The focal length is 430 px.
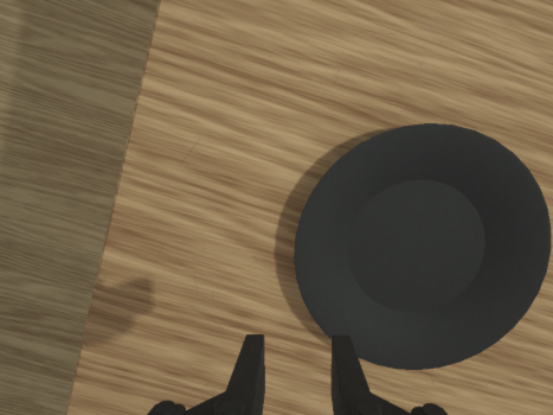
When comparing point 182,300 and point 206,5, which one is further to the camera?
point 182,300

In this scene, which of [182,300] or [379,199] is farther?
[182,300]

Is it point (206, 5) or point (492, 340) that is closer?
point (206, 5)

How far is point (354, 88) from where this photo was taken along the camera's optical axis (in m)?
0.249

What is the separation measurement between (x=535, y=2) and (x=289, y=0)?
13.9 cm

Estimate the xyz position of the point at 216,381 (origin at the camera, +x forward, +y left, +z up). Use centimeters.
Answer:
(29.2, 4.1, -11.7)

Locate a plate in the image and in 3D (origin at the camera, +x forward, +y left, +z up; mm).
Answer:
(423, 246), at (265, -92, -24)

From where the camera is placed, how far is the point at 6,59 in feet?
2.714

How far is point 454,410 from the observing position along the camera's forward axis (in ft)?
0.966

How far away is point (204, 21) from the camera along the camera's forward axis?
0.797ft

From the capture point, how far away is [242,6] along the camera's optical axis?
0.790ft

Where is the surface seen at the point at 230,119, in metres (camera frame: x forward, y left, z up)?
(0.254, 0.027, 0.052)

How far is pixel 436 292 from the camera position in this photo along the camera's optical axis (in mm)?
271

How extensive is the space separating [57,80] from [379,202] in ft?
2.577

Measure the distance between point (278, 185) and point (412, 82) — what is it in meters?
0.099

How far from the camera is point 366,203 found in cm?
26.0

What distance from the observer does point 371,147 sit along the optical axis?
241 millimetres

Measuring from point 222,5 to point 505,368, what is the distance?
0.292 meters
